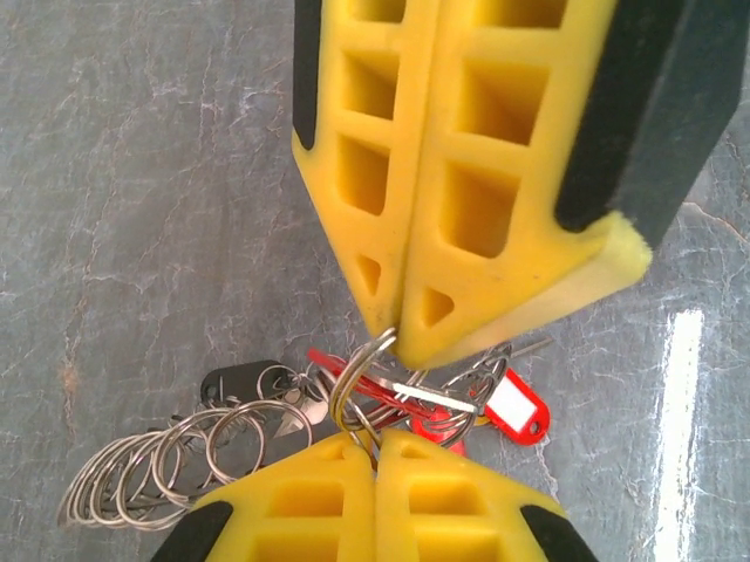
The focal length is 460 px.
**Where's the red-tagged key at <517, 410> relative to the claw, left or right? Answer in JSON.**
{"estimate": "right"}

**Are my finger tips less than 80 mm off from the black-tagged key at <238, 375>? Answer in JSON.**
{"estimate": false}

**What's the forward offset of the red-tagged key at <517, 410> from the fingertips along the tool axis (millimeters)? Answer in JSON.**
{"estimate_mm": 88}

